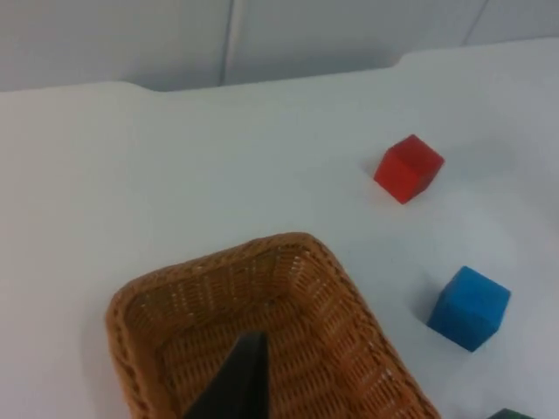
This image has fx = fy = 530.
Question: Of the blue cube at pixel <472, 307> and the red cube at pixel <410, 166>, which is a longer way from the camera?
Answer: The red cube

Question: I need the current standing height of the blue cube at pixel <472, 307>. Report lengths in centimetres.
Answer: 4.8 centimeters

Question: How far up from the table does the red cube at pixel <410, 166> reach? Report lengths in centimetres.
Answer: 4.9 centimeters

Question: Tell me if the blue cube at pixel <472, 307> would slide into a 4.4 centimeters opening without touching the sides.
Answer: No

